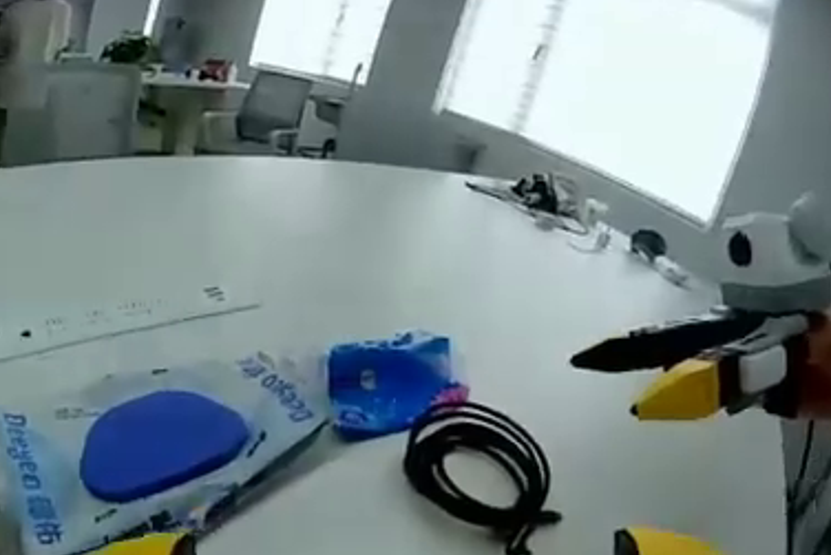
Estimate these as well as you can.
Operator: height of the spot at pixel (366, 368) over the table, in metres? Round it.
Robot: Around 0.02 meters.
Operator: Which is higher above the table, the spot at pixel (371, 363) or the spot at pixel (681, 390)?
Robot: The spot at pixel (681, 390).
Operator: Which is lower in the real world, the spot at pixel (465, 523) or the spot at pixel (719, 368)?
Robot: The spot at pixel (465, 523).
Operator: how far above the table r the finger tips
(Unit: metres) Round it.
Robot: Around 0.13 meters.
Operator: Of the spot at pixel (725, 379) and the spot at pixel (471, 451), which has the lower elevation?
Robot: The spot at pixel (471, 451).
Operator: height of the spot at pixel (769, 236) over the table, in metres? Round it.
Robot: Around 0.24 meters.
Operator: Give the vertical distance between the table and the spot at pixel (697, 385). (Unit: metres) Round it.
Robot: Around 0.15 meters.
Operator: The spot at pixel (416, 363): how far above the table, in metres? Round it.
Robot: Around 0.02 meters.
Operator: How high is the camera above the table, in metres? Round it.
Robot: Around 0.23 meters.
